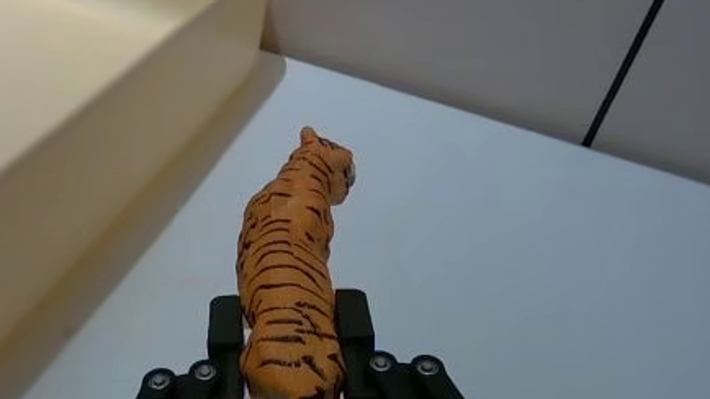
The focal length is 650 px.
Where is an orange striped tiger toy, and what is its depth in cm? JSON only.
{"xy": [290, 278], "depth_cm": 16.2}
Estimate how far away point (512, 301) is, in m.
0.27
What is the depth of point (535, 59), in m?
0.35
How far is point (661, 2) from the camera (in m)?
0.31
